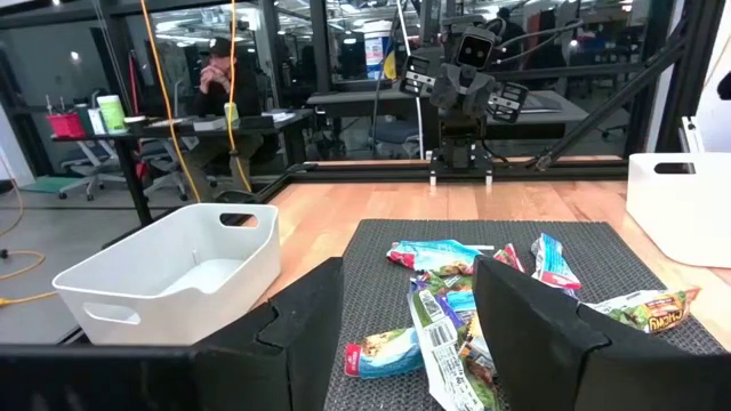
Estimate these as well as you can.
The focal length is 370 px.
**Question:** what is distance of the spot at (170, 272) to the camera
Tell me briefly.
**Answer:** 0.454 m.

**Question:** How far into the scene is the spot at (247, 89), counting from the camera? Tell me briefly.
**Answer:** Roughly 2.501 m from the viewpoint.

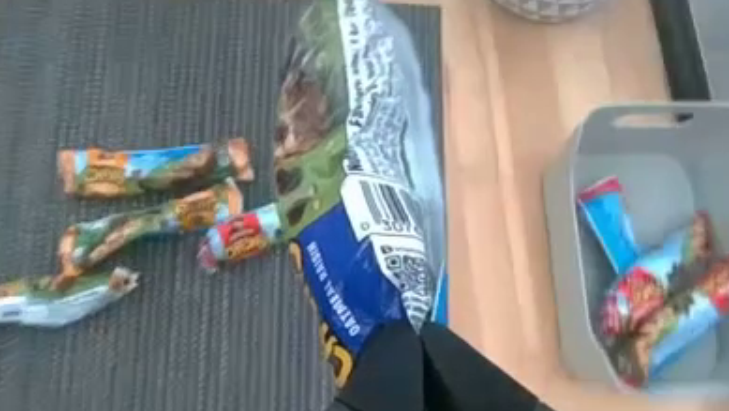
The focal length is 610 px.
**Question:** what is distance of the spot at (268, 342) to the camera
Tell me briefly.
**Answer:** 0.435 m.

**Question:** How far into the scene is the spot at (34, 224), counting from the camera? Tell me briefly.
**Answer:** Roughly 0.436 m from the viewpoint.

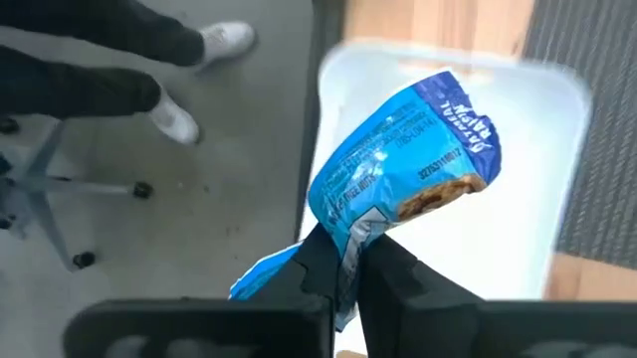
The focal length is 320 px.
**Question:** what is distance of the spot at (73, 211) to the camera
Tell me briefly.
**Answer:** 1.224 m.

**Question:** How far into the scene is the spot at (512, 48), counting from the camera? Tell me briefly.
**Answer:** Roughly 0.237 m from the viewpoint.

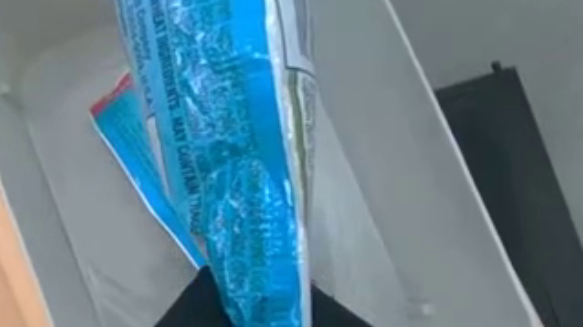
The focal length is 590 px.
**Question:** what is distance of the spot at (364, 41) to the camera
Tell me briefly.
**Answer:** 0.218 m.

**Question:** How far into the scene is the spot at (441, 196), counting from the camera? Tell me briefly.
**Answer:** Roughly 0.210 m from the viewpoint.

